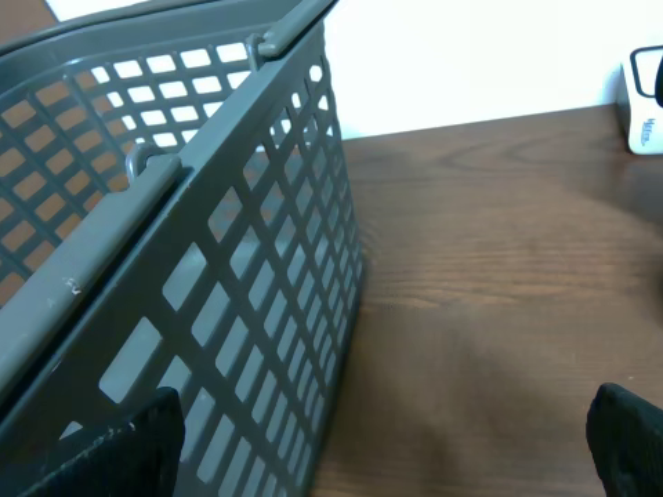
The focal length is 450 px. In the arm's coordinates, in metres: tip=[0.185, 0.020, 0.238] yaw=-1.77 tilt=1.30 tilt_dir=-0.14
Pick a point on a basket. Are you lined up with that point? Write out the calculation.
Basket: at (152, 268)
Where the gripper would land if lowered vertically: below the image
Gap right in the image ≈ -0.072 m
Gap up in the image ≈ 0.050 m
Image right, in the arm's axes = (cos(yaw), sin(yaw)) = (cos(-1.77), sin(-1.77)) = (-0.198, -0.980)
Image up, in the arm's axes = (-sin(yaw), cos(yaw)) = (0.980, -0.198)
Move = gap right · image right + gap up · image up = -0.072 · (-0.198, -0.980) + 0.050 · (0.980, -0.198) = (0.063, 0.061) m
Target = tip + move = (0.185, 0.020) + (0.063, 0.061) = (0.248, 0.081) m
Distance to move = √(0.063² + 0.061²) = 0.088 m
Lined up (within 0.02 m)? 0.088 ≥ 0.02, so no
